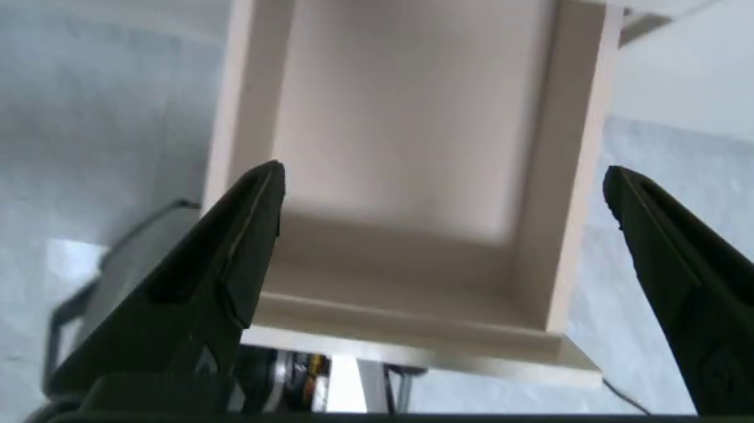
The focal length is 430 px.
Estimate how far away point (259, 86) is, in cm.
43.8
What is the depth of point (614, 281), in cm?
96.3
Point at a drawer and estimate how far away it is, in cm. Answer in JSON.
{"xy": [416, 84], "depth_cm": 54.0}
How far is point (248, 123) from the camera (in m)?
0.426
